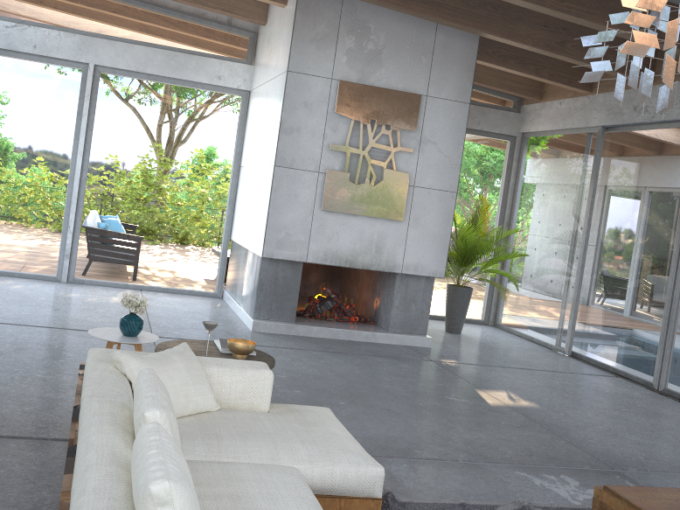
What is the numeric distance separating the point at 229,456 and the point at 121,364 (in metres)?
0.69

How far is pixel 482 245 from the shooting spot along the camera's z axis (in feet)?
30.7

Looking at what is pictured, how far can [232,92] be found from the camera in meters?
9.71

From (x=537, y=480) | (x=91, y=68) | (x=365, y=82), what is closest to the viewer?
(x=537, y=480)

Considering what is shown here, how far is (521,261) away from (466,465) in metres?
6.26

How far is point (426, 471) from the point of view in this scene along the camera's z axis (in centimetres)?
448

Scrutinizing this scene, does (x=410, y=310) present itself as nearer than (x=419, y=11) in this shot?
No

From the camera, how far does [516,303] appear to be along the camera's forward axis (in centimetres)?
1061

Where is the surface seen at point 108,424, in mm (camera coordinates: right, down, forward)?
(-838, 615, 2799)

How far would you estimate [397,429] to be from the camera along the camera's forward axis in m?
5.21

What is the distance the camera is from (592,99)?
9.32m

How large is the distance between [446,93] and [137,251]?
168 inches

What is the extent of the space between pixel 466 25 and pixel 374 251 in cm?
247

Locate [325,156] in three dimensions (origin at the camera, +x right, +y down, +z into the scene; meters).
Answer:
(-0.15, -1.02, 7.99)

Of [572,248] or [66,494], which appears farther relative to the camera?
[572,248]

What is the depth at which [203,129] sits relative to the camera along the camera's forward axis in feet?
31.8

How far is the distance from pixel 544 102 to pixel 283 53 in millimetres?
3999

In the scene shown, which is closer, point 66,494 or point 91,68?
point 66,494

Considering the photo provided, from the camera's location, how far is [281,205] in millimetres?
7905

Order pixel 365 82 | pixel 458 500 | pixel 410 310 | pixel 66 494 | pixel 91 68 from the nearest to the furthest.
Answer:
1. pixel 66 494
2. pixel 458 500
3. pixel 365 82
4. pixel 410 310
5. pixel 91 68

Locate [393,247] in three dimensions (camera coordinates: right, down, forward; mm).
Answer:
(571, -86, 8308)

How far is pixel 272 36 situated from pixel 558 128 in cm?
385

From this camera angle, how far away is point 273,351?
7134 mm
